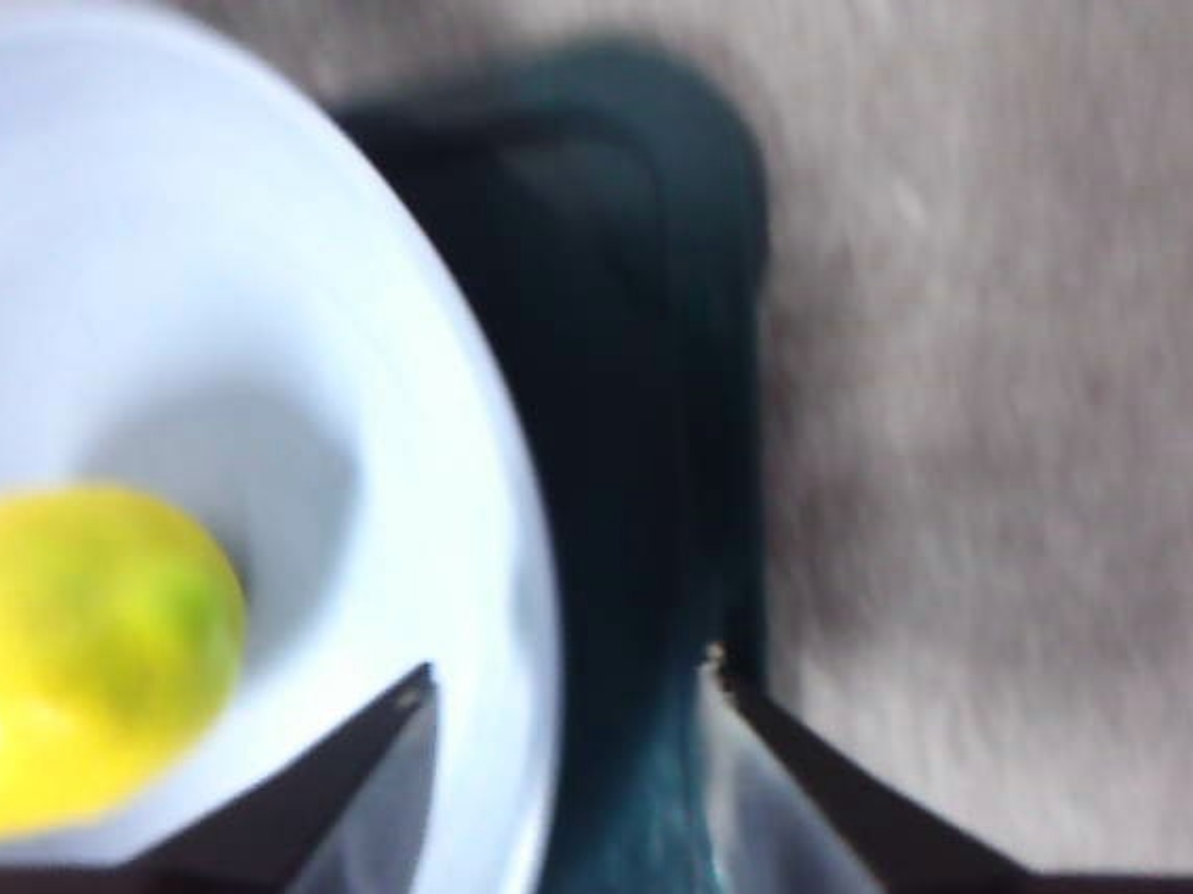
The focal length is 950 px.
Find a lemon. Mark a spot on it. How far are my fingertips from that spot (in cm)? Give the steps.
Where the fingertips would meet: pixel (578, 731), depth ≈ 12.3 cm
Lemon: pixel (51, 656), depth ≈ 13.0 cm
Forward = object depth − fingertip depth = 13.0 − 12.3 = 0.7 cm
Right of the fingertips ≈ -7.2 cm
Down from the fingertips ≈ -0.9 cm
Straight-line distance = √(forward² + right² + down²) = √(0.7² + (-7.2)² + (-0.9)²) = 7.3 cm
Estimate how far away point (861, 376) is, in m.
0.135
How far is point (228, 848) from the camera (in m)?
0.082
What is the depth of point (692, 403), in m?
0.140
